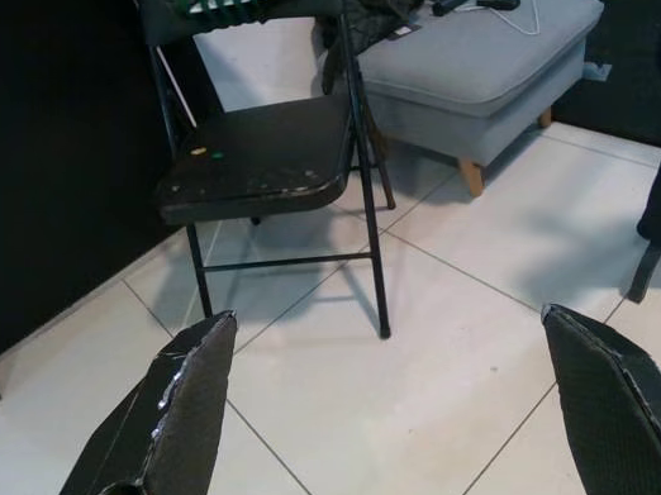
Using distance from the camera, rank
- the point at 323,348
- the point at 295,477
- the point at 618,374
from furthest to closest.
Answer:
the point at 323,348, the point at 295,477, the point at 618,374

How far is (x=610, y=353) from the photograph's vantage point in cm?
8.5

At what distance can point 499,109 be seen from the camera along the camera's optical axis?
997 millimetres

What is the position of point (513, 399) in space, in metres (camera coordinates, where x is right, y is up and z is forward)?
(0.310, -0.258, 0.852)

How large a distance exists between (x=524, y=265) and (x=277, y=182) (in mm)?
547

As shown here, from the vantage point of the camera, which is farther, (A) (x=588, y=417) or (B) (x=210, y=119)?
(B) (x=210, y=119)

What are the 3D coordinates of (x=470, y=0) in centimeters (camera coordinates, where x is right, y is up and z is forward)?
(33.7, 59.6, 120.7)

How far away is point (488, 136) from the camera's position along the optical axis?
1029 mm

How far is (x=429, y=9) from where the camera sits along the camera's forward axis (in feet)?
4.032

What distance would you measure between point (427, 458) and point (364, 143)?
54.6 cm

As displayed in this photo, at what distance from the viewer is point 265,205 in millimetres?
822

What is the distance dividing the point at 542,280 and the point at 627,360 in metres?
0.990

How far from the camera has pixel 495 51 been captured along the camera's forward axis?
1.020 m

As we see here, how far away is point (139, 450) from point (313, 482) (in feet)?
2.753

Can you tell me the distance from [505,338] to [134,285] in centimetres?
85.4

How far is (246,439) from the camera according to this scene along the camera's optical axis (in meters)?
0.907

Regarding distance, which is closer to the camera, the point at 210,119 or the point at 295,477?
the point at 295,477

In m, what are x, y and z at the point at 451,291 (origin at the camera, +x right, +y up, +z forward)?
(0.246, -0.090, 1.032)

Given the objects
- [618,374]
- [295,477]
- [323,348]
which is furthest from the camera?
[323,348]

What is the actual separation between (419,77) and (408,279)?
1.375ft

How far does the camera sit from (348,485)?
0.817 meters

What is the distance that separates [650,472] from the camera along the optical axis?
71mm

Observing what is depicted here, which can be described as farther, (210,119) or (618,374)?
(210,119)
